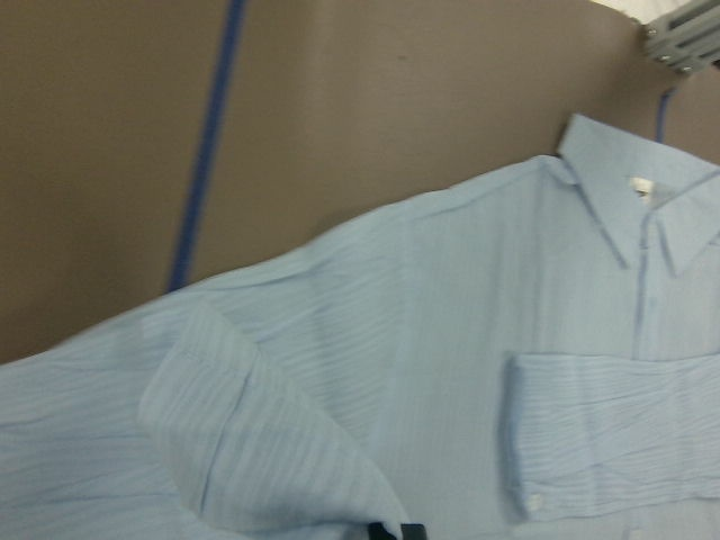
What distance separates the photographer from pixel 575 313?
0.42 metres

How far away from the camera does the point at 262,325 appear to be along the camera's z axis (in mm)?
314

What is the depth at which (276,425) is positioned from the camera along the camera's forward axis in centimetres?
23.2

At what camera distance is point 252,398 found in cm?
24.6

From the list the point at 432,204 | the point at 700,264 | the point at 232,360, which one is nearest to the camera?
the point at 232,360

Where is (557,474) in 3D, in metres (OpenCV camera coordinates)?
(0.147, 0.150, 0.390)

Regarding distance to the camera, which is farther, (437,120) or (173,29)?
(437,120)

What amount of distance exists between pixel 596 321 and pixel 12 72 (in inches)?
17.08

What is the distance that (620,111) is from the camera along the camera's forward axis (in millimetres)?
471

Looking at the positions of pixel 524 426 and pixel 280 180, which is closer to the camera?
pixel 280 180

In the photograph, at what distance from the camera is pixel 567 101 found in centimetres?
44.4

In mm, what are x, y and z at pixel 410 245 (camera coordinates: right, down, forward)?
(34, -19, 363)

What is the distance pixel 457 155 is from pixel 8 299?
0.30m

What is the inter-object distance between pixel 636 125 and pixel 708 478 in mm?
325

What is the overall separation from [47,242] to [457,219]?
0.851ft

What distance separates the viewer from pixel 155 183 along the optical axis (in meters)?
0.30

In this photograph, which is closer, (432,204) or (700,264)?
(432,204)

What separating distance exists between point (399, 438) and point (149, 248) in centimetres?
19.6

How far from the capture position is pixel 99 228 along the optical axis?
28.2 centimetres

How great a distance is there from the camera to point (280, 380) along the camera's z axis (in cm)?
26.6

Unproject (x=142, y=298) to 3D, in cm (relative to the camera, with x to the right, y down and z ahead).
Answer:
(-12.0, 1.4, 28.8)

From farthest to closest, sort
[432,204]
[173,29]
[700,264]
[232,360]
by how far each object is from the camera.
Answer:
1. [700,264]
2. [432,204]
3. [173,29]
4. [232,360]
